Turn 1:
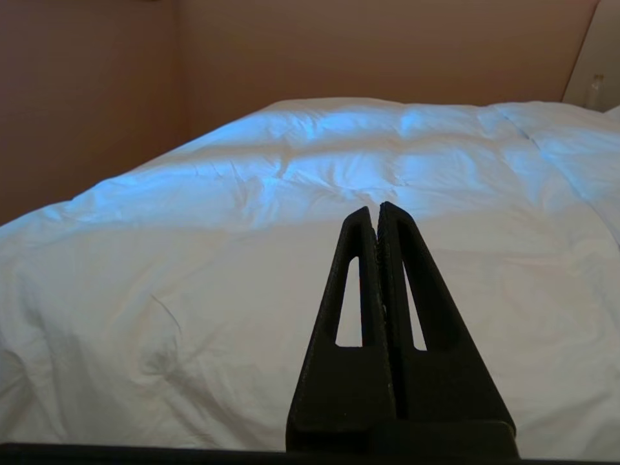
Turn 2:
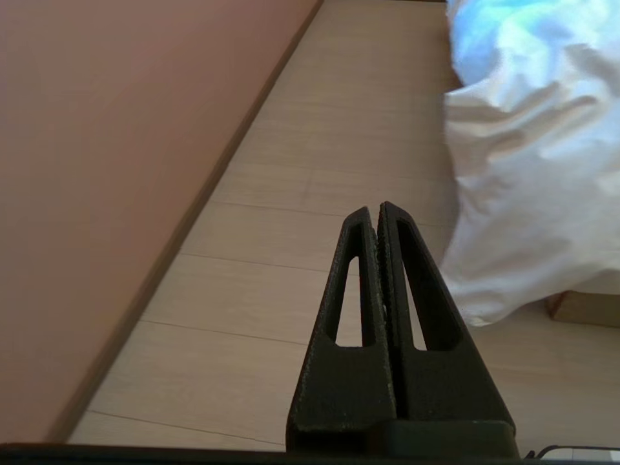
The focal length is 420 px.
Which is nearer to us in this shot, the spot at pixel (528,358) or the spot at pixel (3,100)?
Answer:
The spot at pixel (3,100).
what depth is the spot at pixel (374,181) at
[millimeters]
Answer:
About 1247 mm.
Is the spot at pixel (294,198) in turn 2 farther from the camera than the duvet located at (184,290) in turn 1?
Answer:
Yes.
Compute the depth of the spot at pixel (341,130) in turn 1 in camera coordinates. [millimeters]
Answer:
About 1551 mm.
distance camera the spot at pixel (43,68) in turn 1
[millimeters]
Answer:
About 1829 mm.
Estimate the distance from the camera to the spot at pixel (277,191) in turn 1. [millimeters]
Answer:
About 1015 mm.
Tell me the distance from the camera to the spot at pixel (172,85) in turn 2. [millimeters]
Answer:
About 986 mm.
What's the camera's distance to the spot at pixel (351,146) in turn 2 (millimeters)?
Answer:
About 1380 mm.
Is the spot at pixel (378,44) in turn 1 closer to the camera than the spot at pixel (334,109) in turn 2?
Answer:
No.
